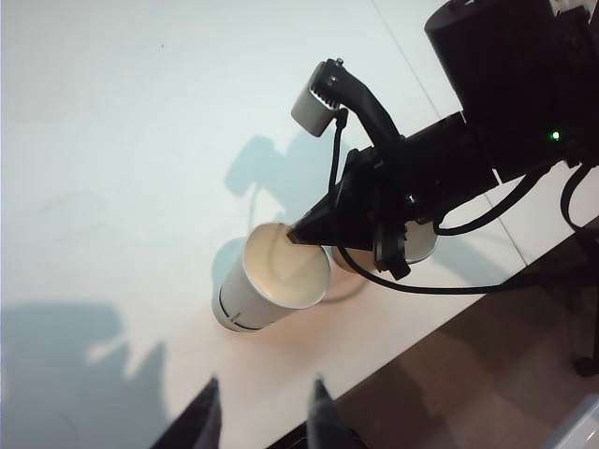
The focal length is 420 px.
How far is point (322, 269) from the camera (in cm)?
34.4
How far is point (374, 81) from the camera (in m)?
0.55
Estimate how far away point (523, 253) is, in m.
0.55
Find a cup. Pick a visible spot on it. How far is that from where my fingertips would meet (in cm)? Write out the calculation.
Where the fingertips would meet: at (266, 395), depth ≈ 9.5 cm
Cup: at (277, 278), depth ≈ 34.7 cm
Ahead = object depth − fingertip depth = 34.7 − 9.5 = 25.2 cm
Right of the fingertips ≈ -1.5 cm
Down from the fingertips ≈ 0.5 cm
Total distance = √(ahead² + right² + down²) = √(25.2² + (-1.5)² + 0.5²) = 25.2 cm
